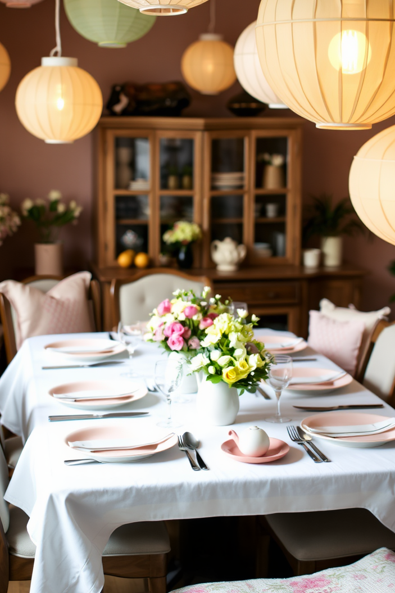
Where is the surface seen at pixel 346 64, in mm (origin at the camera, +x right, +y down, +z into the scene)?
(271, -421, 1365)

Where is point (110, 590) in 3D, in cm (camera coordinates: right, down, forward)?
(-29, 99, 264)

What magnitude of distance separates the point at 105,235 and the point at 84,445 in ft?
8.19

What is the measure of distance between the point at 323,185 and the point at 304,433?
10.2ft

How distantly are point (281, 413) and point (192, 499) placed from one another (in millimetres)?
577

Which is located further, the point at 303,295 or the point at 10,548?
the point at 303,295

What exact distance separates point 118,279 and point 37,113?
1.02m

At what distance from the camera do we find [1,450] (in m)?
2.48

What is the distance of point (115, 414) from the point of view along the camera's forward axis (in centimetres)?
228

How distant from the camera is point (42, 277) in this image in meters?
3.70

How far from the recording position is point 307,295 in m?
4.48

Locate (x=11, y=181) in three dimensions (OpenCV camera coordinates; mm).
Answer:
(-1131, -698, 4615)

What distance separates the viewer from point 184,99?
14.3 ft

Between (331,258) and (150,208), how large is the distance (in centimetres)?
116

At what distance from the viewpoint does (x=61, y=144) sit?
15.3 feet

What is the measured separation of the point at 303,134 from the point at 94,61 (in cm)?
140

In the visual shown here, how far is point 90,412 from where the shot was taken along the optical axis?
2.33 meters

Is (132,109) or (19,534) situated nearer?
(19,534)

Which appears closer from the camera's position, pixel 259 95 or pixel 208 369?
pixel 208 369

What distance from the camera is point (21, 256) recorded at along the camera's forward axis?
4.70m

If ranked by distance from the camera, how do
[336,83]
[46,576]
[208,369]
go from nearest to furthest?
[336,83] → [46,576] → [208,369]

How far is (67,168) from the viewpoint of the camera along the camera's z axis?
15.3 feet

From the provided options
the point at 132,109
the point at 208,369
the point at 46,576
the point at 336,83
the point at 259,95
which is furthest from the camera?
the point at 132,109
